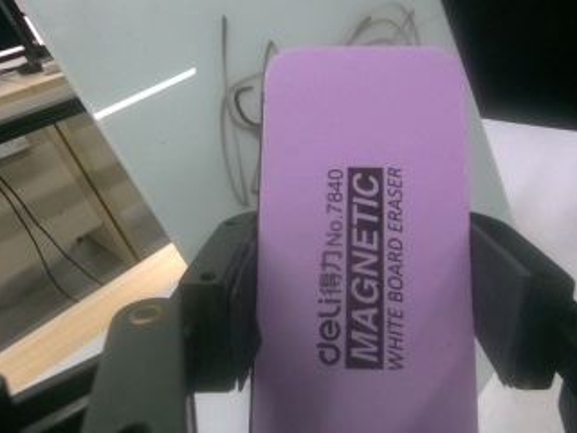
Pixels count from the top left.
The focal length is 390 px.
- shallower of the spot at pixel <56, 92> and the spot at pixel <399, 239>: The spot at pixel <399, 239>
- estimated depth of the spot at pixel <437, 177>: 3.2 inches
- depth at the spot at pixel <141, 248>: 67.7 inches
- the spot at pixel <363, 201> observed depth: 3.2 inches
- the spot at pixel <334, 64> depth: 3.4 inches
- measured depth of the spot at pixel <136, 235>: 71.3 inches
